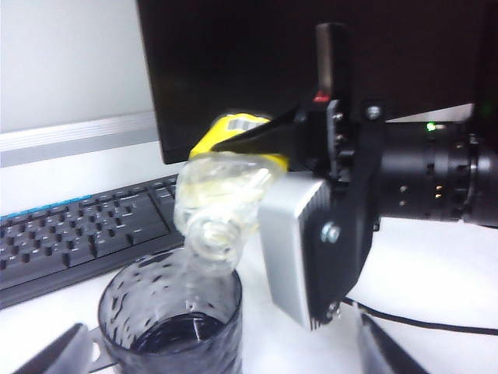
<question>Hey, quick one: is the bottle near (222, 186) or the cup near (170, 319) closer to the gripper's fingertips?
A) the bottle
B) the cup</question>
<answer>A</answer>
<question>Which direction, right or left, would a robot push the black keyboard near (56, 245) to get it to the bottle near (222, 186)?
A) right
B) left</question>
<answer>A</answer>
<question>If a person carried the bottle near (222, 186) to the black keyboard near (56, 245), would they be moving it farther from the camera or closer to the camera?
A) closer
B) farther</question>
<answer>B</answer>
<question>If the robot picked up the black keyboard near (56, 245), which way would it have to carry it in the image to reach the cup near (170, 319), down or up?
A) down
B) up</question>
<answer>A</answer>
